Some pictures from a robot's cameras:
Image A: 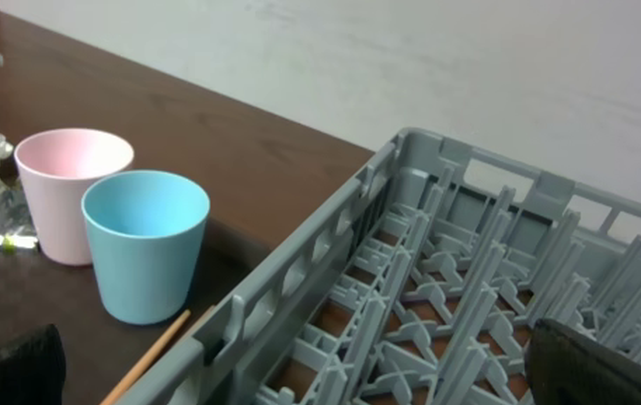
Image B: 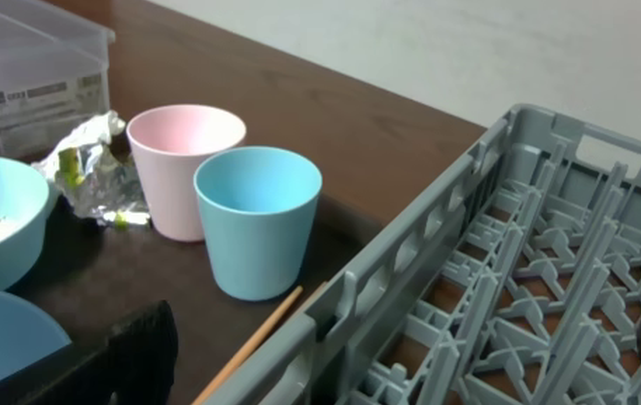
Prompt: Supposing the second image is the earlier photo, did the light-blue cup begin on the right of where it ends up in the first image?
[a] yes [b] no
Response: a

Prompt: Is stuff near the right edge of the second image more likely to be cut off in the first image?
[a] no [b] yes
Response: a

